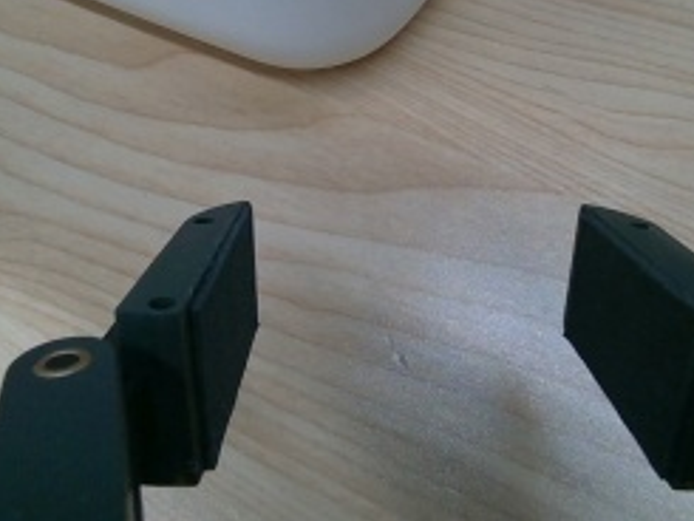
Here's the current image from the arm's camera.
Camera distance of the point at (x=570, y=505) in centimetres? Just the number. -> 11.4
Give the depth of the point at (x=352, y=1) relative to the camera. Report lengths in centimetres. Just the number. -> 13.6
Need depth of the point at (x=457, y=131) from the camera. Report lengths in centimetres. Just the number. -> 15.4
